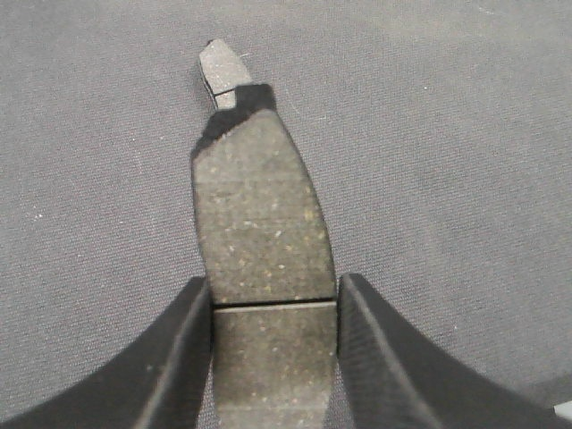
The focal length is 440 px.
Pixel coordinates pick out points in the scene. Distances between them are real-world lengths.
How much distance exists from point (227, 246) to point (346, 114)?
26.0 cm

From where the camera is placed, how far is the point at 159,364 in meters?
0.076

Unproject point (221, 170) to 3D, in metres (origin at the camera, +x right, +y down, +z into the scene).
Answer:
(-0.014, -0.007, 0.111)

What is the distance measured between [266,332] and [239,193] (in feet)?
0.121

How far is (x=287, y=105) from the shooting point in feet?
1.160

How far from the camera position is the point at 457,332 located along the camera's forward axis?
299 millimetres

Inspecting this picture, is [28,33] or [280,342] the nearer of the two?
[280,342]

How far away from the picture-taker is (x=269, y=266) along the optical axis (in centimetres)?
11.3

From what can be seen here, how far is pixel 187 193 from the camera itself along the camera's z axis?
0.325 meters

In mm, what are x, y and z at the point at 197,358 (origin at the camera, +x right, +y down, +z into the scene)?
(-17, 35, 95)

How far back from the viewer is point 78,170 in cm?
32.9

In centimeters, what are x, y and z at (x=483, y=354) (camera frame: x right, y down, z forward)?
(13.7, 10.5, 29.5)

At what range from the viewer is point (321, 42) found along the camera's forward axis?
0.375m

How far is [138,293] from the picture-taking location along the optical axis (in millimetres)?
299

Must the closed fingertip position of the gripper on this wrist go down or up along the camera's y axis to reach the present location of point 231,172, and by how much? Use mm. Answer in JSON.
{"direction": "up", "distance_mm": 36}

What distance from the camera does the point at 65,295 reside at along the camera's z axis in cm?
29.7

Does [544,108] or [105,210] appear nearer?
[105,210]

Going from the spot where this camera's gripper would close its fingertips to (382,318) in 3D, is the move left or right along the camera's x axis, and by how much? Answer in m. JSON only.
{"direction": "right", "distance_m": 0.022}

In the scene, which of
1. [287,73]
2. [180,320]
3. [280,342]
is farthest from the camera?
[287,73]

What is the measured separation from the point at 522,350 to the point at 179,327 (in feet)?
0.946

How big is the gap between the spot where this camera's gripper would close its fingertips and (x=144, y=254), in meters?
0.210

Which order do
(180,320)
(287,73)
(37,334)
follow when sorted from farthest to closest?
(287,73) → (37,334) → (180,320)

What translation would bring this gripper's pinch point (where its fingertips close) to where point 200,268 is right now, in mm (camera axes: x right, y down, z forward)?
(-53, 20, 185)

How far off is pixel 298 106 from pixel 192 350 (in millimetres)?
284

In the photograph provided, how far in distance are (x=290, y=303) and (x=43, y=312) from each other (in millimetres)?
243

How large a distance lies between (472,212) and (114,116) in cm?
28.1

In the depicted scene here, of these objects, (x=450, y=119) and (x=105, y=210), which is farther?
(x=450, y=119)
